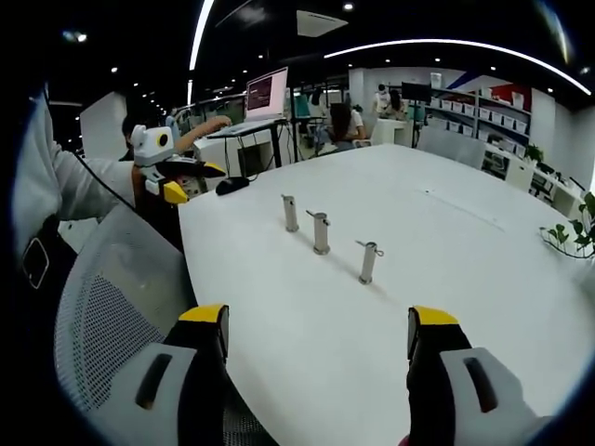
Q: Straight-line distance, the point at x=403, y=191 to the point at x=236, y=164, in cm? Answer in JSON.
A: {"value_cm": 186}
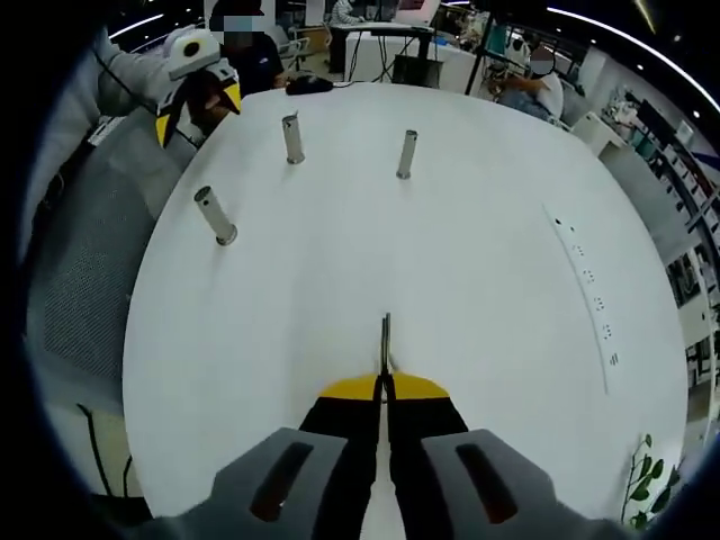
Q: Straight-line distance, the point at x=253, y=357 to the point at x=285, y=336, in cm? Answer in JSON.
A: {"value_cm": 3}
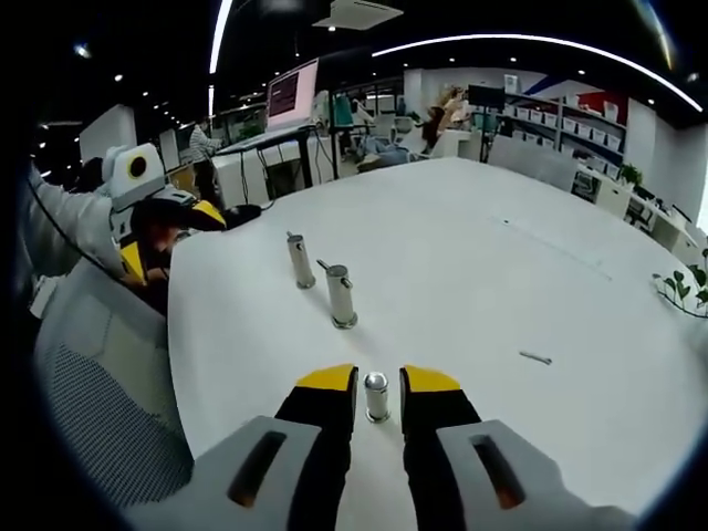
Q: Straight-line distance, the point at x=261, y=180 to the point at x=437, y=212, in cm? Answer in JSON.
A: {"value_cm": 178}
